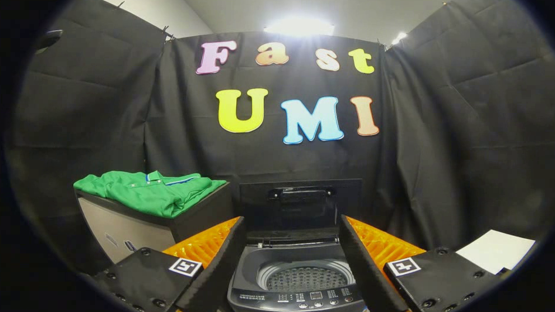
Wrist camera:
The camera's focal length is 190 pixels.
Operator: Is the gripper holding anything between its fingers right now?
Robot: No, the gripper's orange fingers are spread apart with nothing held between them.
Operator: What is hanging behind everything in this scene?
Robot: Black fabric curtains hang all around the back and sides of the space.
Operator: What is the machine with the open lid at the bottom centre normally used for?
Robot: It looks like a top-loading washing machine, which is used for washing clothes.
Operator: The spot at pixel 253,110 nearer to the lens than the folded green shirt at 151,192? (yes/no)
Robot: no
